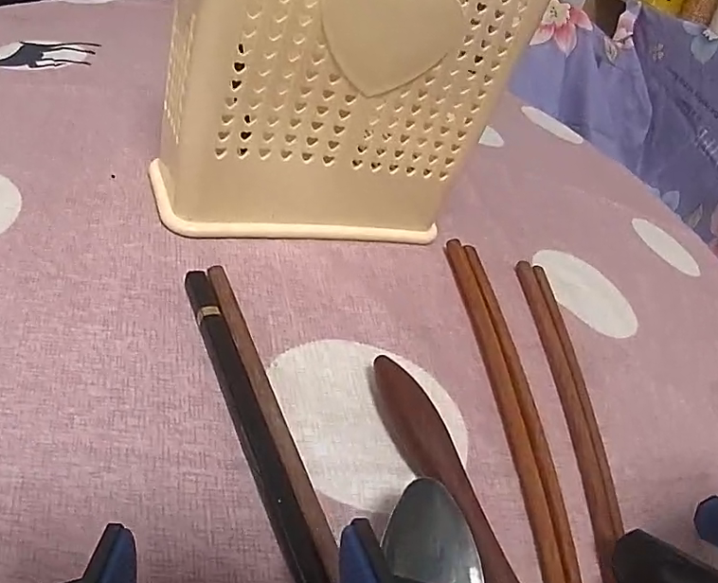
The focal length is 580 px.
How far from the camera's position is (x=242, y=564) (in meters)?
0.132

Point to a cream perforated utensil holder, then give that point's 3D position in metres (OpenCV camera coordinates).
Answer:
[332,65], at (-0.007, -0.081, 0.198)

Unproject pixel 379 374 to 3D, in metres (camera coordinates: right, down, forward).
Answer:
(0.007, 0.027, 0.191)

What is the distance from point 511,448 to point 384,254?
105 millimetres

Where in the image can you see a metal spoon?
(431,547)

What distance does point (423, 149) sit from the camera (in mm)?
243

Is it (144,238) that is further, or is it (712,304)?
(712,304)

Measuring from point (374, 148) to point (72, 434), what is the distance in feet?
0.519

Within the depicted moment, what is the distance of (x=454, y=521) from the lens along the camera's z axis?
0.469 ft

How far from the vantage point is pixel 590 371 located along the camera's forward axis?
0.831ft

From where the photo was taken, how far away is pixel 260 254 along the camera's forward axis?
23.1 centimetres

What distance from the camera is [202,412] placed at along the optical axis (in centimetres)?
16.4

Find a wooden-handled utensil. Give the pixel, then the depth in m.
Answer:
(437, 452), 0.170 m

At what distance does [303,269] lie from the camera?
233 mm

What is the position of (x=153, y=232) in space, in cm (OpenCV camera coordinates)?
(-8.0, -2.5, 22.1)

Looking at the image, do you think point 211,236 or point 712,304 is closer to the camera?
point 211,236

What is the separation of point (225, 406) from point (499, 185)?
0.269 metres

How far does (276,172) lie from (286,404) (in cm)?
9.5

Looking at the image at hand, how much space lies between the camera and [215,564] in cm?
12.9
